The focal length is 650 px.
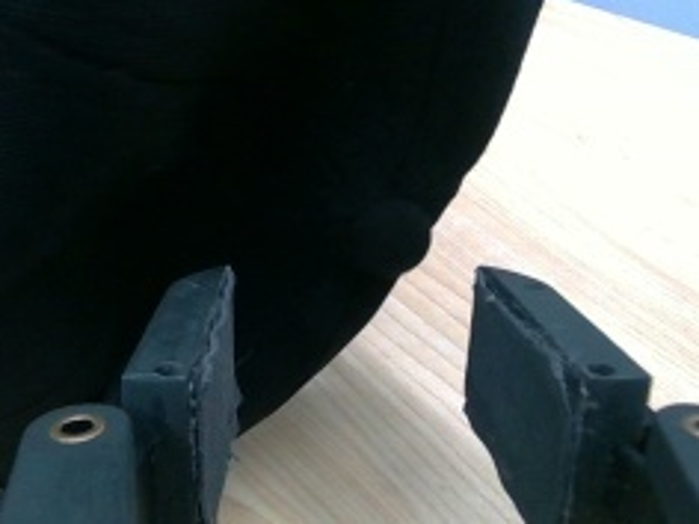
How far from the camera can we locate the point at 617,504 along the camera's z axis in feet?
0.255

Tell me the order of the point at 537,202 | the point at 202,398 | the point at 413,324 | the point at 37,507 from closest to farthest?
1. the point at 37,507
2. the point at 202,398
3. the point at 413,324
4. the point at 537,202

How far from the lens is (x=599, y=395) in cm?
7.4

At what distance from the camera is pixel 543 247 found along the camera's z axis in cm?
29.9

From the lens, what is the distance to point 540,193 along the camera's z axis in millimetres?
333

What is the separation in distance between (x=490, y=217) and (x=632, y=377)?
247 millimetres

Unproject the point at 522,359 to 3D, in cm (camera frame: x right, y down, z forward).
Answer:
(2.3, 1.3, 9.0)

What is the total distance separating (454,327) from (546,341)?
0.575 feet

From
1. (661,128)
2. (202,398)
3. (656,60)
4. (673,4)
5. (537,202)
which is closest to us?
(202,398)

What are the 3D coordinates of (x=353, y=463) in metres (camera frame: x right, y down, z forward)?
(0.001, 0.066, 0.209)

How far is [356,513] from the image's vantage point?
0.196 metres

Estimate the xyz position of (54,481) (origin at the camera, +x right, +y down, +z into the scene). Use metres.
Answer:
(-0.028, 0.021, 0.058)

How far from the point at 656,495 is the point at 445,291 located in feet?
0.672

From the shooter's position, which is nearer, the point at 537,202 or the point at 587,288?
the point at 587,288

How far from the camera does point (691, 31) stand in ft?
4.388

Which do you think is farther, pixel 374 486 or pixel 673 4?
pixel 673 4

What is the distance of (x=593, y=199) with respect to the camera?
0.329 metres

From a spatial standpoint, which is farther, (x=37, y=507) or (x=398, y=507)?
(x=398, y=507)

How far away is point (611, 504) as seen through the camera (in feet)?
0.257

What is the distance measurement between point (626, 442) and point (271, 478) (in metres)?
0.149

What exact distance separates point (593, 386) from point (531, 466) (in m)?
0.020

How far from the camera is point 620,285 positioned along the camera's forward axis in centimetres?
28.0

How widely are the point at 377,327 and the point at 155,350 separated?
18.6 centimetres
